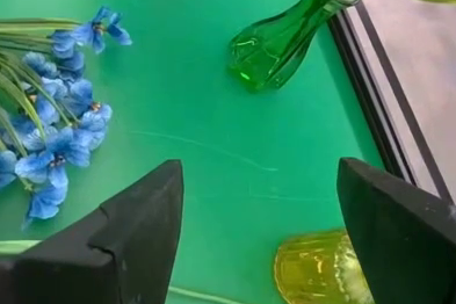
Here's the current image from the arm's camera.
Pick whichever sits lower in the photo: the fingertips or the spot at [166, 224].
the spot at [166, 224]

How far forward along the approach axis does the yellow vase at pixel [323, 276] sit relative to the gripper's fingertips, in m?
0.10 meters

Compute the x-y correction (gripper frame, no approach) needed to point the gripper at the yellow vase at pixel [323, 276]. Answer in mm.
58 millimeters to the right; 138 millimeters down

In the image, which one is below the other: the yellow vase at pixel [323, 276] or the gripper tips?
the yellow vase at pixel [323, 276]

